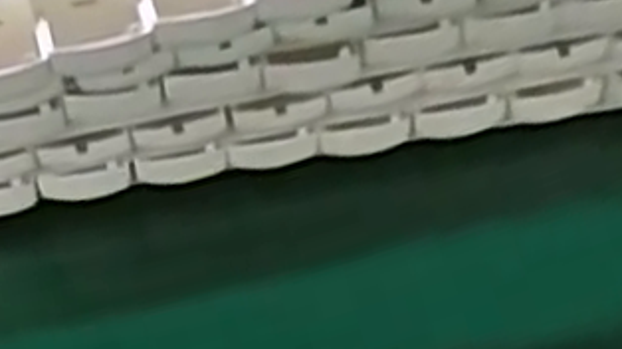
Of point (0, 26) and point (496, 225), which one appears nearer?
point (0, 26)

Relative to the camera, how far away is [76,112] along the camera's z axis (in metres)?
0.527

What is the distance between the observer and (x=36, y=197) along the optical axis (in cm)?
54.7

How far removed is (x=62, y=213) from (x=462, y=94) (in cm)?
17.7

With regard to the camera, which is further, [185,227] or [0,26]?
[185,227]

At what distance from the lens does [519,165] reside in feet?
1.913

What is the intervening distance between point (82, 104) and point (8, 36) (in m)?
0.039

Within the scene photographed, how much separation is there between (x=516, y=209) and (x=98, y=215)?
0.177m

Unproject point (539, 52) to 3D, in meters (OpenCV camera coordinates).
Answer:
(0.094, -0.050, 0.571)

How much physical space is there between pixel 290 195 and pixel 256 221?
0.061ft

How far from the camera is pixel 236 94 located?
535mm

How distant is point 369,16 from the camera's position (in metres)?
0.527

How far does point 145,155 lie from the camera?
547 mm

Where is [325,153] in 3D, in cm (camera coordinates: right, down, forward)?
(0.6, -0.9, 57.0)

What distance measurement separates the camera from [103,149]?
1.774 ft

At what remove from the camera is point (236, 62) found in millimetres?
522

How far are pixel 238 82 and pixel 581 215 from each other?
155mm

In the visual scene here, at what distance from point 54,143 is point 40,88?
0.129ft

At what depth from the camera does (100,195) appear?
0.559m

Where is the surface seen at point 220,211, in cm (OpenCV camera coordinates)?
(-3.9, 1.6, 57.3)
